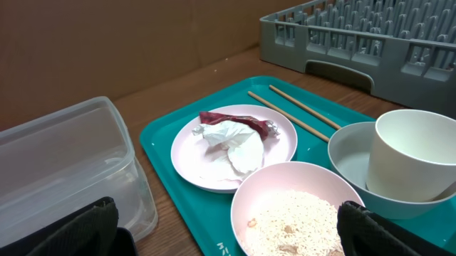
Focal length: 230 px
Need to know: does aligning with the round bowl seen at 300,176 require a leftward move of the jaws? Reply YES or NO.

NO

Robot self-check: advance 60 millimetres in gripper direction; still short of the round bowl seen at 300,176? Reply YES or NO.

YES

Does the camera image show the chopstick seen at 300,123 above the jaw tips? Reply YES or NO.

YES

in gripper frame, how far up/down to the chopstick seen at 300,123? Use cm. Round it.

down 8 centimetres

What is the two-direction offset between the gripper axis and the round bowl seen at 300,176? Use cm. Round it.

right 8 centimetres, down 9 centimetres

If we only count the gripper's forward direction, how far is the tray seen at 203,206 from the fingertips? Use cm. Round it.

14 centimetres

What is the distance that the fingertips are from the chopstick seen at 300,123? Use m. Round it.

0.30 metres

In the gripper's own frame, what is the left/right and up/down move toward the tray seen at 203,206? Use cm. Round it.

left 3 centimetres, down 14 centimetres

